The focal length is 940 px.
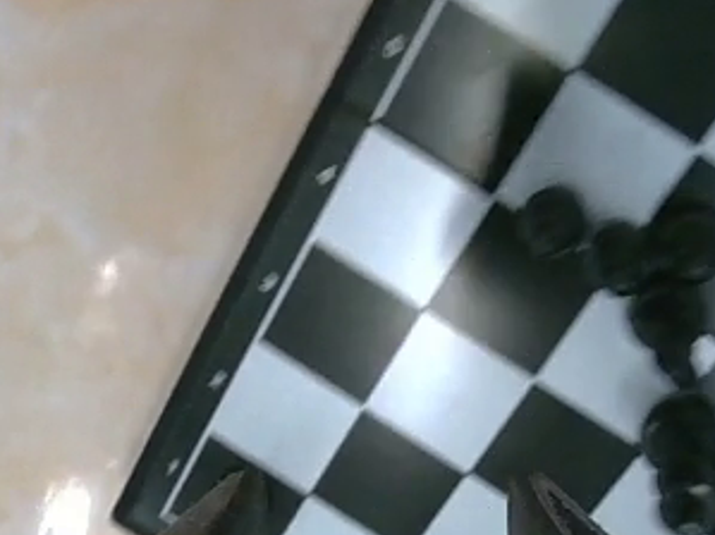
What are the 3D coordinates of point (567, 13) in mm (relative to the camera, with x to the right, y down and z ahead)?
(44, -53, 199)

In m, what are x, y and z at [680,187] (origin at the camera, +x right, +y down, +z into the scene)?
(0.070, -0.017, 0.202)

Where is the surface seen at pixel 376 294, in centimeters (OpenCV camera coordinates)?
(0.5, 0.7, 22.8)

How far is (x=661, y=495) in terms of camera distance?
0.212 metres

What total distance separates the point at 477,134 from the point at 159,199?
0.091 metres

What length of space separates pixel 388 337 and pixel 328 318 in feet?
0.051

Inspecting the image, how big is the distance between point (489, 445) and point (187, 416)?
82mm

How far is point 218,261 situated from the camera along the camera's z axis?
25.6 cm

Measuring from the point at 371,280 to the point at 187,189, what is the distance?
0.193 ft

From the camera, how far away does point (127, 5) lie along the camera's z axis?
24.3 cm

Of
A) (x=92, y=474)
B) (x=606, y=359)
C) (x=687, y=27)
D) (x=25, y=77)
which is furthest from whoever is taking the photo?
(x=92, y=474)

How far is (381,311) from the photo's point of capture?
0.229 metres

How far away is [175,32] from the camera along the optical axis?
24.1 cm

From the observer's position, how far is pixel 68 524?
295mm

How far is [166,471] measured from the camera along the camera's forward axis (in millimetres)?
260

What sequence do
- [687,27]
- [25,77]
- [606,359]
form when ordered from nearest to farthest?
[687,27], [606,359], [25,77]

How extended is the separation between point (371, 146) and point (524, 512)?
0.115m

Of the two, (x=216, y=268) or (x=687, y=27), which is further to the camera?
(x=216, y=268)

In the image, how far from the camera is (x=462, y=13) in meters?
0.205

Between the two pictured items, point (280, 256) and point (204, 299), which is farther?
point (204, 299)

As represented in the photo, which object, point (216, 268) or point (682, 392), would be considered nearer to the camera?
point (682, 392)

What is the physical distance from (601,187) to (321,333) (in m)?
0.077

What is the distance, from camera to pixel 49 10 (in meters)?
0.249
